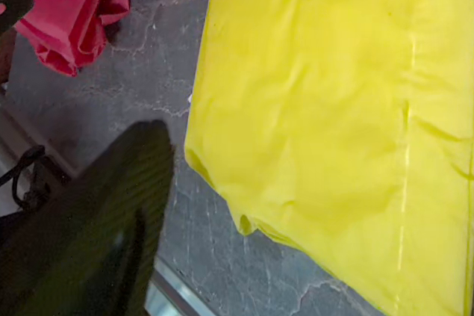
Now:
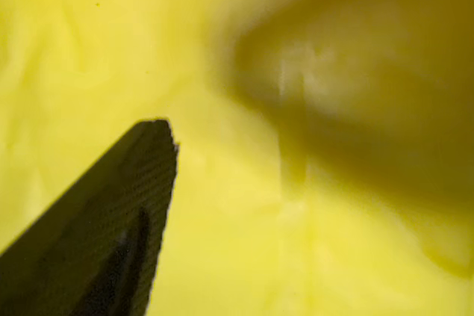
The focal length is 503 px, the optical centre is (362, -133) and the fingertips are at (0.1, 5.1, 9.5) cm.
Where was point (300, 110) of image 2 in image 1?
[408, 101]
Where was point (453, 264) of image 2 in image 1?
[464, 173]
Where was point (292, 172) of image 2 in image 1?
[403, 131]
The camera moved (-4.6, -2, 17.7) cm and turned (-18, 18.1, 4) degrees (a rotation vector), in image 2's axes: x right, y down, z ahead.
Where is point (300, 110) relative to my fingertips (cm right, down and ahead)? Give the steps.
In image 1: (408, 101)
Lens distortion: small, but non-square pixels can throw off triangulation
Estimated depth ≈ 10.9 cm
Right of the camera ≈ -1.3 cm
Down from the camera ≈ 4.9 cm
Offset = (right, down, depth) − fingertips = (-1.3, 4.9, 10.9) − (0.1, 5.1, 9.5) = (-1.4, -0.2, 1.4) cm
Between the fingers? maybe
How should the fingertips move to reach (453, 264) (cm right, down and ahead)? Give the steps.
In image 1: (464, 173)
Lens distortion: small
With the camera's turn undone = (464, 173) rotated by (18, -18.1, -4) degrees = (313, -19)
Parallax in y = -19 − 264 = -283 px
Pixels from centre = -19 − (-133) = 114 px
Depth = (focal length × move down − pixels from centre × move ahead) ÷ parallax = (503 × (-2) − 114 × 17.7) ÷ (-283) = (-1006 − 2017.8) ÷ (-283) = -3023.8 ÷ (-283) = 10.7 cm
Right of the camera ≈ 1.9 cm
Down from the camera ≈ 7.9 cm
Offset = (right, down, depth) − fingertips = (1.9, 7.9, 10.7) − (0.1, 5.1, 9.5) = (1.8, 2.8, 1.2) cm
Between the fingers? no
